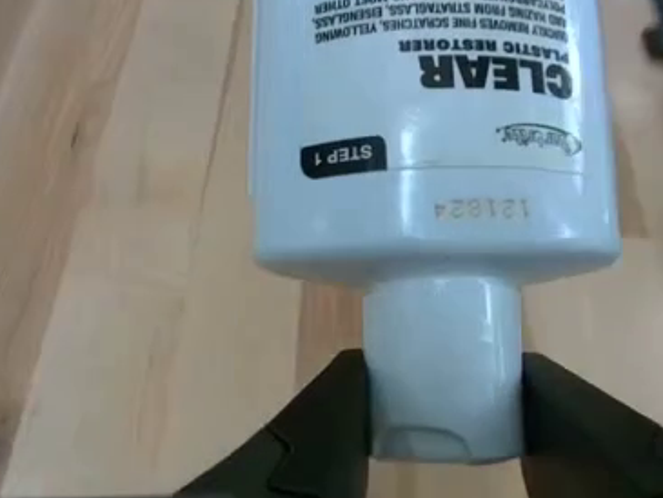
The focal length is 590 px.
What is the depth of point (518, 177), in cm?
9.2
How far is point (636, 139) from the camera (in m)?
0.343
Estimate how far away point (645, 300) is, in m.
0.286
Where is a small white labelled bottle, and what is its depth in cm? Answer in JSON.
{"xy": [433, 175], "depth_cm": 9.0}
